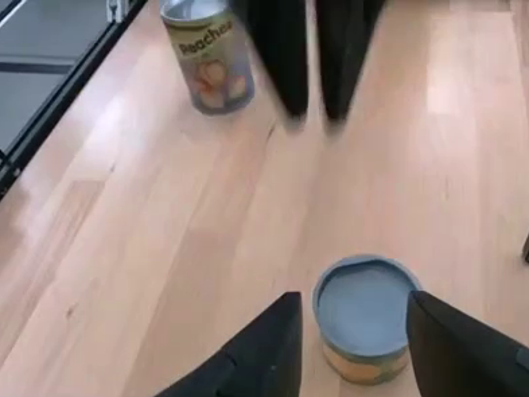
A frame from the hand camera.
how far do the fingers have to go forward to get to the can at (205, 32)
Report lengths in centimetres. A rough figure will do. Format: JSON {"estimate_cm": 32}
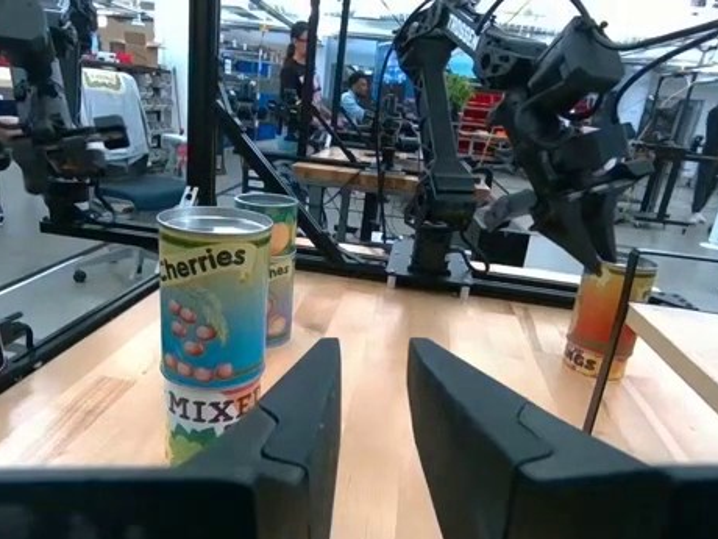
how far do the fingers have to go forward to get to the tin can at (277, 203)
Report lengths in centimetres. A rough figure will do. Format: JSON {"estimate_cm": 42}
